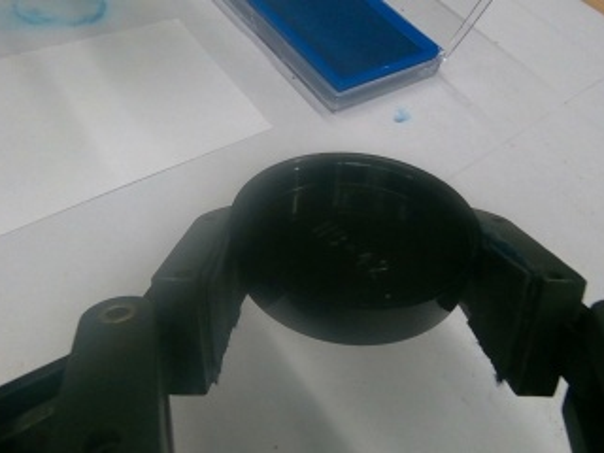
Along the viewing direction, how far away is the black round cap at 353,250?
Approximately 8.7 cm.

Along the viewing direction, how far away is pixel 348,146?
Approximately 21.5 cm.

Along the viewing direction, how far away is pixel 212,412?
Approximately 13.7 cm.

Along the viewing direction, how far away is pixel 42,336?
Approximately 14.3 cm.

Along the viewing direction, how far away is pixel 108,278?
Approximately 15.8 cm.

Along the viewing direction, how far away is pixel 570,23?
Approximately 33.3 cm.

